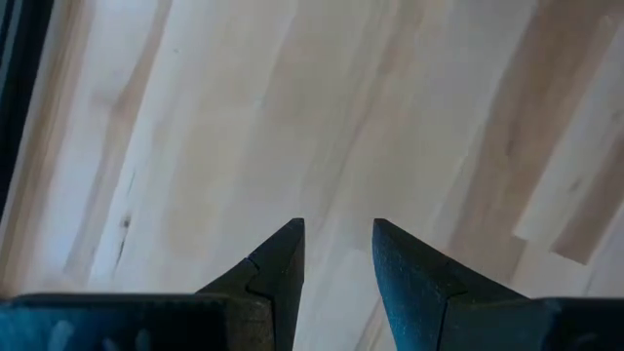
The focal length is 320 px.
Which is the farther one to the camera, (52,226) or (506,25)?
(52,226)

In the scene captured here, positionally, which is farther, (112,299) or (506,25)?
(506,25)

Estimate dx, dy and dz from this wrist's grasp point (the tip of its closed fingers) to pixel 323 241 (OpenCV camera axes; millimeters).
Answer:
(-4, 24, 105)

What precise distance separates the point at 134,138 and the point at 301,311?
17.7cm

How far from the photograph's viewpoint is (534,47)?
18.1 cm

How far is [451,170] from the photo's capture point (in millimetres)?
195

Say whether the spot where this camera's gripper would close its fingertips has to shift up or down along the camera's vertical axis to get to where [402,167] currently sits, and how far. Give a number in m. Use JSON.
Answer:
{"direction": "up", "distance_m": 0.026}

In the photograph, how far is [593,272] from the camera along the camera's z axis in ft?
0.607

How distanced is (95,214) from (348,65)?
0.225 m

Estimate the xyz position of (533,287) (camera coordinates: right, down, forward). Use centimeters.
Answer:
(13.5, 6.7, 19.2)

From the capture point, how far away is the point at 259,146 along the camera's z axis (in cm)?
21.8

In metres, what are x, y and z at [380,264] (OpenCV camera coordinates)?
(0.020, 0.026, 0.097)

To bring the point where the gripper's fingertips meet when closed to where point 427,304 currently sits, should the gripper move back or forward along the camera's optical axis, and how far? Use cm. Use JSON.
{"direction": "back", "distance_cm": 4.2}

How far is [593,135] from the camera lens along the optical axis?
17.9 cm

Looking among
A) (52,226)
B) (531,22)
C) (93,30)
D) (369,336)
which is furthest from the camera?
(52,226)

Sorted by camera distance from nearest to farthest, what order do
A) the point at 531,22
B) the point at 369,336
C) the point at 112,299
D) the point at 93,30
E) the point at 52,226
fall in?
the point at 112,299 → the point at 531,22 → the point at 369,336 → the point at 93,30 → the point at 52,226

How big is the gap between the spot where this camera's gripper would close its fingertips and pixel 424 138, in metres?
0.114

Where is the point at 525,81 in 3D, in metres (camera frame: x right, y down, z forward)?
(0.124, -0.057, 0.184)

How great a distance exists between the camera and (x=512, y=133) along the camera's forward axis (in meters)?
0.187

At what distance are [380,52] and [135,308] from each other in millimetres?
198

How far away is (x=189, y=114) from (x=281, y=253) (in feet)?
0.597

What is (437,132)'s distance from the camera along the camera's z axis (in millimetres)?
195

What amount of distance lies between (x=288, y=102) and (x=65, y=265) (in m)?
0.229

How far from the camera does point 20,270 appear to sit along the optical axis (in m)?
0.267

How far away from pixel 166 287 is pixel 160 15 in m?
0.201

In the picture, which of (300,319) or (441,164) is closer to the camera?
(441,164)

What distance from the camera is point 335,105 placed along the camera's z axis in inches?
8.10
